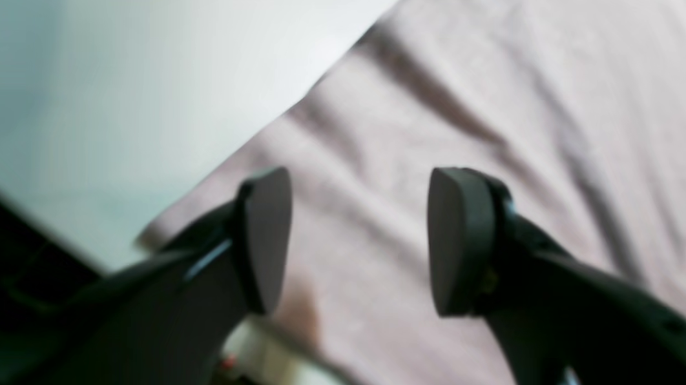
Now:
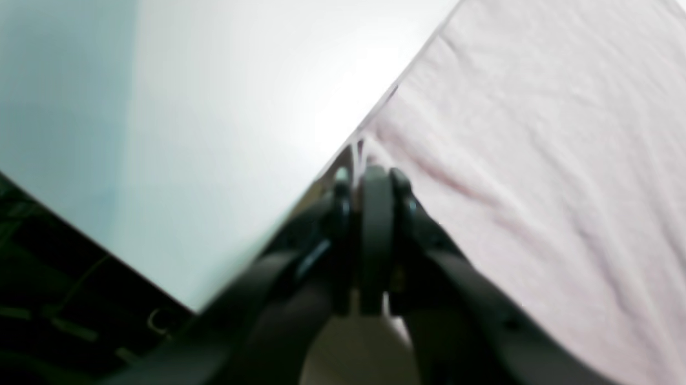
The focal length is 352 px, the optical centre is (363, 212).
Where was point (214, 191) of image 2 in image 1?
[163, 156]
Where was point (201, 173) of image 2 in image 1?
[149, 132]
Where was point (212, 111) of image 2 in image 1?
[166, 60]
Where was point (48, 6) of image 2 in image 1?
out of view
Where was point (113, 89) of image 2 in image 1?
[43, 23]
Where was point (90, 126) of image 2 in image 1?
[11, 66]
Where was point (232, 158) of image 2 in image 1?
[188, 118]
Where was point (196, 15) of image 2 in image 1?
out of view
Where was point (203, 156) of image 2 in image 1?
[152, 113]
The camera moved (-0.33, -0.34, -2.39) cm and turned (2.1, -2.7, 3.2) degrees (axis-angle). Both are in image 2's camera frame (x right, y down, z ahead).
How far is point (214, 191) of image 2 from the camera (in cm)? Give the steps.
Same point in image 1: (163, 156)
Lens distortion: small
Corrected for the turn = (163, 156) rotated by (-2.1, 2.7, -3.2) degrees = (183, 181)
Parallax in x = 183 - 214 = -31 px
Pixels from centre = 183 - 363 = -180 px
Depth = (focal length × move right - pixels from centre × move ahead) / parallax = (352 × (-0.33) - (-180) × (-2.39)) / (-31) = (-116.16 - 430.2) / (-31) = -546.36 / (-31) = 17.6 cm
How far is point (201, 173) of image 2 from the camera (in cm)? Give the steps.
Same point in image 1: (149, 132)
Lens distortion: small
Corrected for the turn = (149, 132) rotated by (-2.1, 2.7, -3.2) degrees = (169, 159)
Parallax in x = 169 - 201 = -32 px
Pixels from centre = 169 - 363 = -194 px
Depth = (focal length × move right - pixels from centre × move ahead) / parallax = (352 × (-0.33) - (-194) × (-2.39)) / (-32) = (-116.16 - 463.66) / (-32) = -579.82 / (-32) = 18.1 cm
